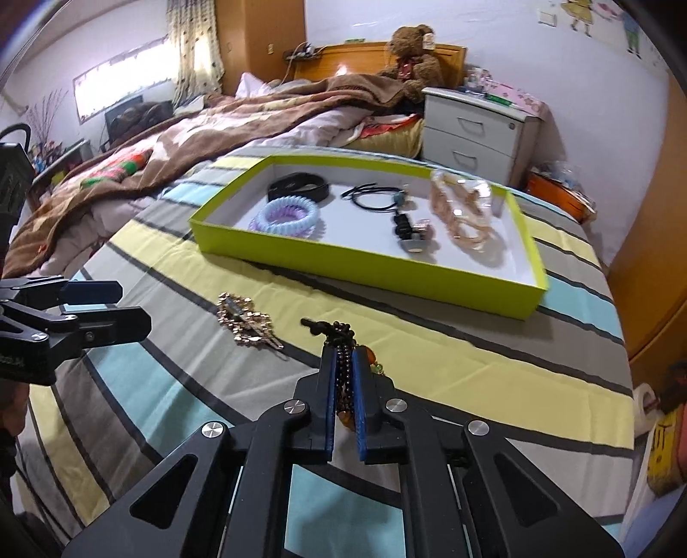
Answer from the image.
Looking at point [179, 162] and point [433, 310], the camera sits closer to point [433, 310].
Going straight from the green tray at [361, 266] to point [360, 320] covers three centimetres.
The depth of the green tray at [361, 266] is seventeen centimetres.
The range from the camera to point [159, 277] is nineteen centimetres.
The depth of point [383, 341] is fifteen centimetres.
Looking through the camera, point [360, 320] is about sixteen centimetres away.
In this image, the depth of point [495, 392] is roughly thirteen centimetres.
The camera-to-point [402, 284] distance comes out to seventeen centimetres.
